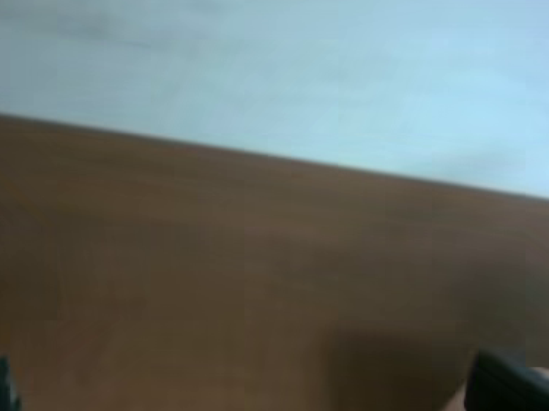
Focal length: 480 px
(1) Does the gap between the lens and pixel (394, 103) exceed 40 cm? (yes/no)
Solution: Yes.
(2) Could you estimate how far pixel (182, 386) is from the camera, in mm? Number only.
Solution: 351
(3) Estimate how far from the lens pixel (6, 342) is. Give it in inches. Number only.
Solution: 13.7
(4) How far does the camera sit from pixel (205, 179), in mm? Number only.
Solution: 550
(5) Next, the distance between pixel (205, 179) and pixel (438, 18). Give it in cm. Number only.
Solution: 30.4
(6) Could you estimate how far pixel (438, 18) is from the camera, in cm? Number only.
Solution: 50.7
